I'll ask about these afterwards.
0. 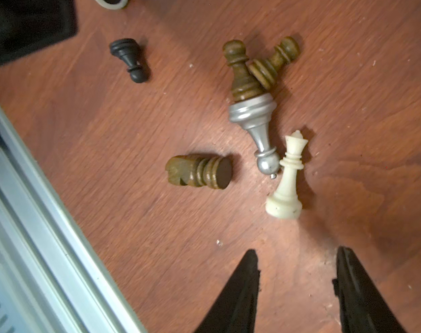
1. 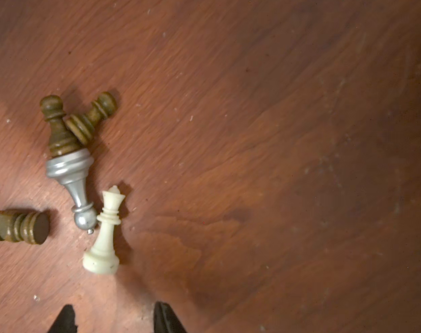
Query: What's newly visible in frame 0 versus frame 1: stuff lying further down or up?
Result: down
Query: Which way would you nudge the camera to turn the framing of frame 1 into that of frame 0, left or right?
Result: left
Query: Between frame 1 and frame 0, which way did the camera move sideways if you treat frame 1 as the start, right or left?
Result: left
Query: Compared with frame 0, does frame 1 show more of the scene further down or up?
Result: up
